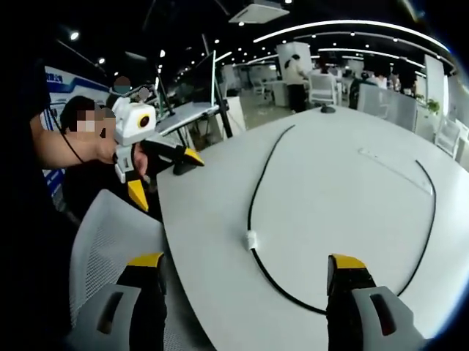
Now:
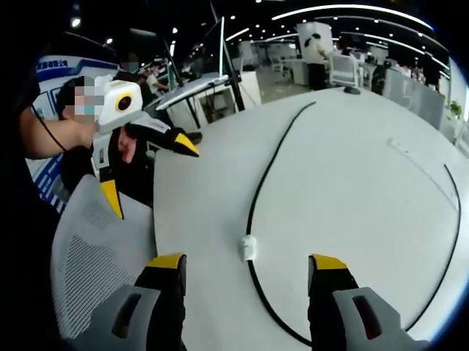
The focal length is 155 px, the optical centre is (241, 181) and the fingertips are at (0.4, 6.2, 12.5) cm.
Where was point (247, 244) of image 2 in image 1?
[249, 237]
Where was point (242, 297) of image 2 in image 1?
[249, 278]
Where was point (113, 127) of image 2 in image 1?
[133, 141]
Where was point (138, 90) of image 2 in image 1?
[154, 112]
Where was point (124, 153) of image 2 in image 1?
[138, 167]
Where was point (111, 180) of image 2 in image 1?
[137, 180]
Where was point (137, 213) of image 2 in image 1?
[148, 225]
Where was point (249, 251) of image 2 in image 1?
[252, 241]
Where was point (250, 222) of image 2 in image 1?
[249, 220]
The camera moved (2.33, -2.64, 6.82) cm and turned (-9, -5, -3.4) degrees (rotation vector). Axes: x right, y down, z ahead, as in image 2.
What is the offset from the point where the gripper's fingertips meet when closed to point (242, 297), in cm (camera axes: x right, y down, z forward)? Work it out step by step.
In image 1: (249, 278)
Lens distortion: too large to triangulate
Depth by eye ≈ 14.5 cm
Right of the camera ≈ 0.2 cm
Down from the camera ≈ 13.7 cm
From the fingertips = (right, down, depth) − fingertips = (0.2, 13.7, 14.5) − (0.4, 6.2, 12.5) = (-0.2, 7.5, 2.0) cm
Between the fingers? no
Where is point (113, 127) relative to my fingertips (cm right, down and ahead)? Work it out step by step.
In image 1: (133, 141)
Lens distortion: too large to triangulate
Depth by eye ≈ 15.4 cm
Right of the camera ≈ -17.9 cm
Down from the camera ≈ -7.7 cm
From the fingertips = (right, down, depth) − fingertips = (-17.9, -7.7, 15.4) − (0.4, 6.2, 12.5) = (-18.3, -13.9, 2.9) cm
Between the fingers? no
